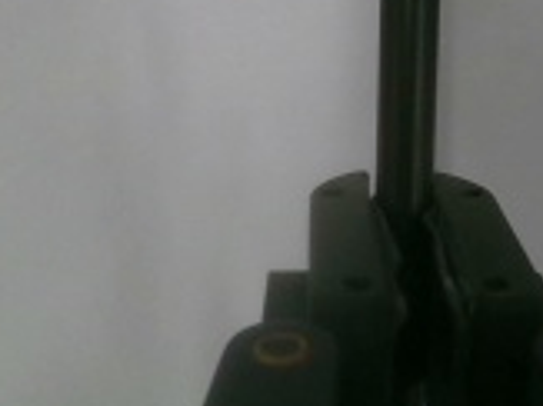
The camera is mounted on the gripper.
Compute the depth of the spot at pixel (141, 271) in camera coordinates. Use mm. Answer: 148 millimetres.
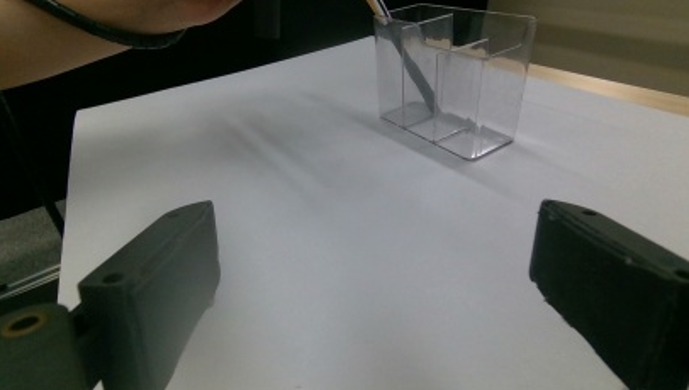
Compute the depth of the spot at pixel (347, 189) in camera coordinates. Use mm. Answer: 290 millimetres.
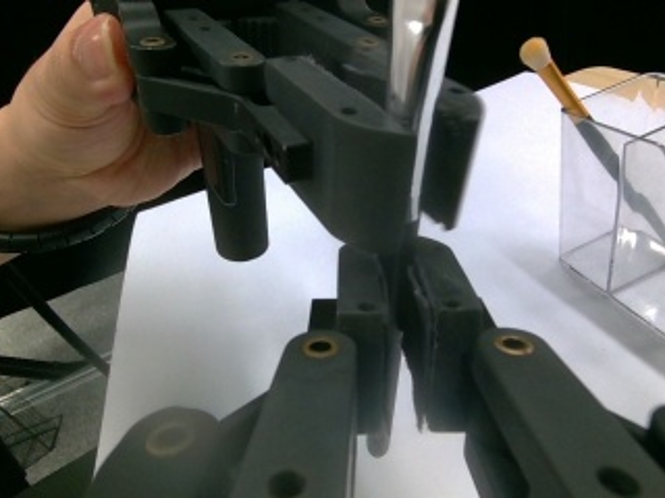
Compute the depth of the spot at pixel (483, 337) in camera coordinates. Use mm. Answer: 71 millimetres.
